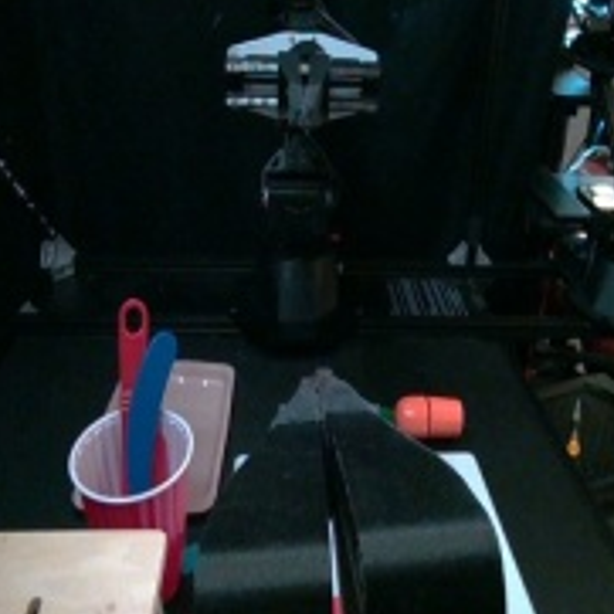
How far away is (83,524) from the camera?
0.456 metres

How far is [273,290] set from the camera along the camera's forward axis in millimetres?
673

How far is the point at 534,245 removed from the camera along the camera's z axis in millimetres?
804

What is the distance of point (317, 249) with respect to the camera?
648 millimetres

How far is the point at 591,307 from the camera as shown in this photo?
26.96 inches

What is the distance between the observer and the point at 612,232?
656 mm

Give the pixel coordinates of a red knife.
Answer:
(130,357)

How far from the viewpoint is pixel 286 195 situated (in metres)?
0.621

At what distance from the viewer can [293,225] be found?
636 mm
